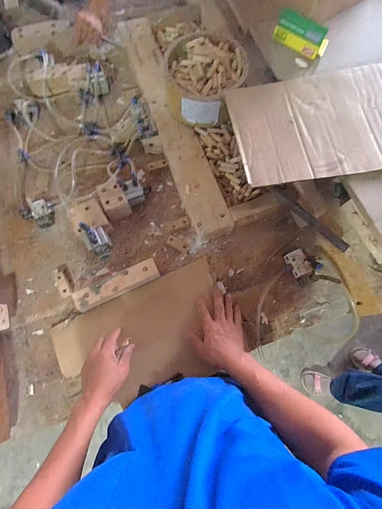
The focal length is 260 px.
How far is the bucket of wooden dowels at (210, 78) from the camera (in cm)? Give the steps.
Opposite edges: (205, 32), (205, 125)
Actual span ≈ 25.7 cm
Apparent span = 125 - 32 = 93 px
Distance from the camera = focal length × actual span / apparent span = 260 × 25.7 / 93 = 71.8 cm
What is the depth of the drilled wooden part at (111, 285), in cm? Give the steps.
Opposite edges: (74, 304), (157, 267)
Actual span ≈ 22.6 cm
Apparent span = √((157 - 74)² + (304 - 267)²) = 91 px
Distance from the camera = focal length × actual span / apparent span = 260 × 22.6 / 91 = 64.6 cm
